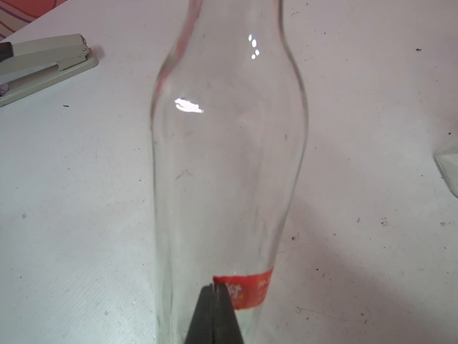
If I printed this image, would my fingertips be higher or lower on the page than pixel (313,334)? higher
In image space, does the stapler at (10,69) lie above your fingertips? yes
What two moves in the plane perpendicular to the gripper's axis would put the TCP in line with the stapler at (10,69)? left by 26.0 cm and up by 5.6 cm
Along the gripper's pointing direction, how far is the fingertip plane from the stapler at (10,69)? ~24.7 cm
